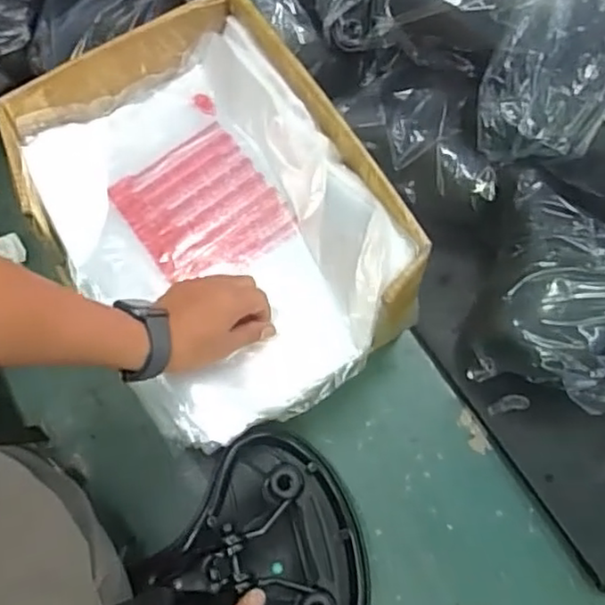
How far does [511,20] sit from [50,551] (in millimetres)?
645

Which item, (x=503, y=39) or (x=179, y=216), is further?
(x=179, y=216)

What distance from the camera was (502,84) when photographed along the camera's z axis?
677 mm

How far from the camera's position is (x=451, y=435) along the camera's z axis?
0.775 m

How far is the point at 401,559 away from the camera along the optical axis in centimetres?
73.4

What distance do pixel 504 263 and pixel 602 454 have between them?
0.247m

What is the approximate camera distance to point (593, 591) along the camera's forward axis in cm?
70.7

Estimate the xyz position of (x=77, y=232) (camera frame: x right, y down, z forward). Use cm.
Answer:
(-25.2, -7.9, 74.0)

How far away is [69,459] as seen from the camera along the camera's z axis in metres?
0.786

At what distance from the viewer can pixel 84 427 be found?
31.64 inches

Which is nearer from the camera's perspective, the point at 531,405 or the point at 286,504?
the point at 286,504

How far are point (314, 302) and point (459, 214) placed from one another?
259mm

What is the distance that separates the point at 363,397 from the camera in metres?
0.803

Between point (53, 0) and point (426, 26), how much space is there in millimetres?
514

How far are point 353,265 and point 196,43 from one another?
34.7 cm

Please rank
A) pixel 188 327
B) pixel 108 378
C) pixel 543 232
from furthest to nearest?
1. pixel 108 378
2. pixel 543 232
3. pixel 188 327

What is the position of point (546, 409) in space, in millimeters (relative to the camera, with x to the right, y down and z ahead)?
(286, 125, 762)

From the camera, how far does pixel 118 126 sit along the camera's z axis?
2.580 feet

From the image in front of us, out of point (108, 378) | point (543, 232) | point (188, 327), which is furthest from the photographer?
point (108, 378)

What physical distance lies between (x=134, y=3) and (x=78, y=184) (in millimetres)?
295

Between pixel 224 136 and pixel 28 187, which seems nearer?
pixel 28 187

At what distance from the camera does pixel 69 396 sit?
81.0 cm

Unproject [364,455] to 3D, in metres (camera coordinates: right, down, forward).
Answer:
(0.074, 0.181, 0.778)
